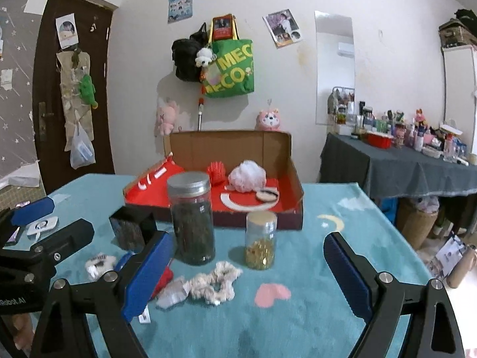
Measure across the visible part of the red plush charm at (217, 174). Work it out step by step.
Actual size ≈ 5.9 cm
Edges: (212, 162), (221, 183)
Size in pixels = sqrt((221 - 212)^2 + (183 - 162)^2) = 23 px
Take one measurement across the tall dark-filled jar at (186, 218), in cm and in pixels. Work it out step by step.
Actual size ≈ 5.3 cm
Edges: (172, 219), (212, 217)
Size in pixels = sqrt((212 - 172)^2 + (219 - 217)^2) = 40 px
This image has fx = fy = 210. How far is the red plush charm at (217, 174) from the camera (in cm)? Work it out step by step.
Depth = focal length * actual size / size in pixels = 210 * 5.9 / 23 = 53.9 cm
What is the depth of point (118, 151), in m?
1.595
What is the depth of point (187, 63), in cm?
112.2
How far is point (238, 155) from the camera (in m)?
0.580
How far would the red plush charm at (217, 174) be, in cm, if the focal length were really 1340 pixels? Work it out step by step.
Depth = focal length * actual size / size in pixels = 1340 * 5.9 / 23 = 343.7 cm
